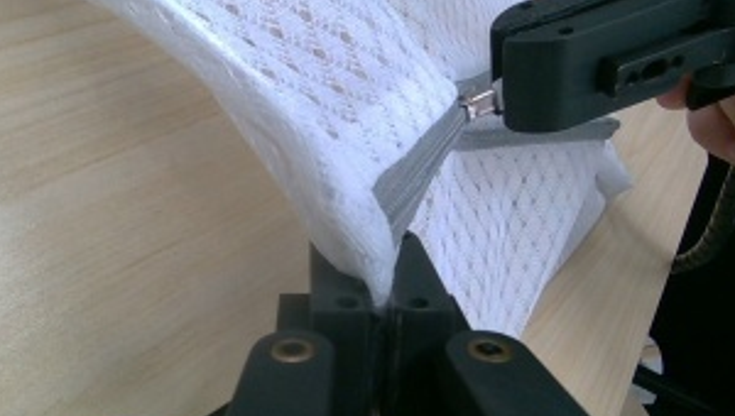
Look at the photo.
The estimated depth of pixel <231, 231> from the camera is 14.2 cm.
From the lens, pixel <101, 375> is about 10.8 cm away.
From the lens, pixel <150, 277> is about 12.2 cm away.
